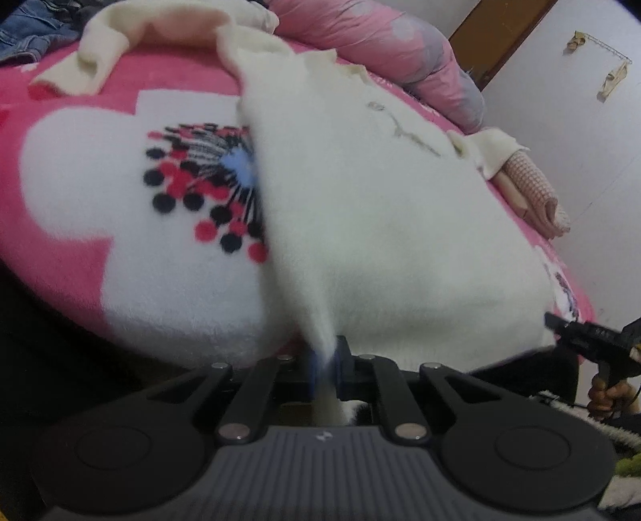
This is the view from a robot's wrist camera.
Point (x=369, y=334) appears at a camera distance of 0.150 m.
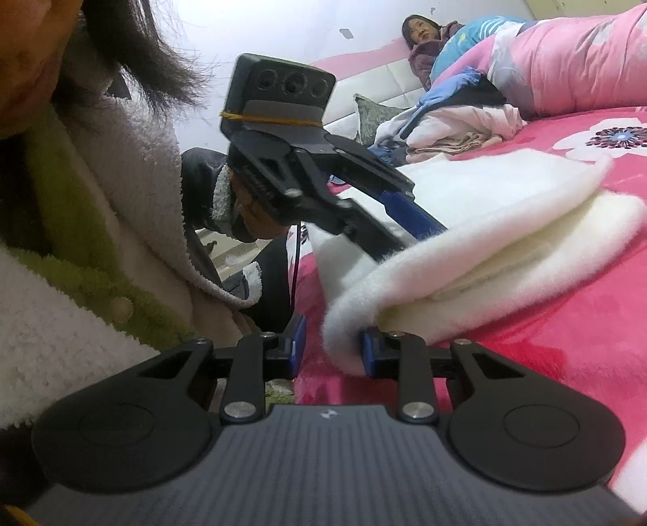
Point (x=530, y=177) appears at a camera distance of 0.233 m.
